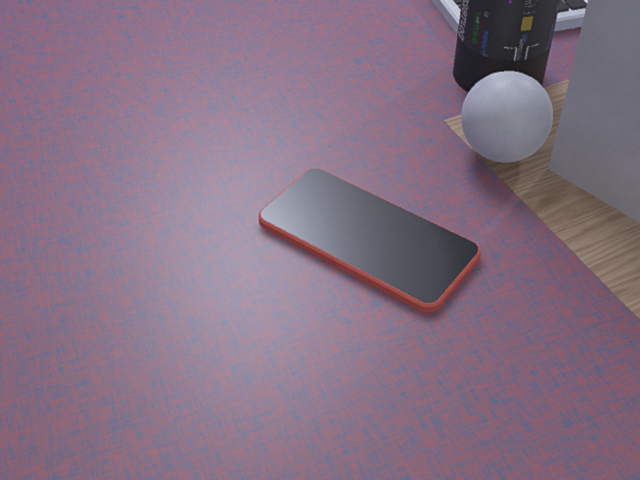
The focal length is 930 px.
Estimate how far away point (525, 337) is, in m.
0.580
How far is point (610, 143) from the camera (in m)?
0.638
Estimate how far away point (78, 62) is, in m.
0.790
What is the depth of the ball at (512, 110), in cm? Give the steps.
Real span ≈ 6.5 cm
Edges: (474, 149), (539, 84)
Span in pixels = sqrt((539 - 474)^2 + (149 - 84)^2) = 92 px
Depth = focal length * real span / span in pixels = 930 * 6.5 / 92 = 65.7 cm
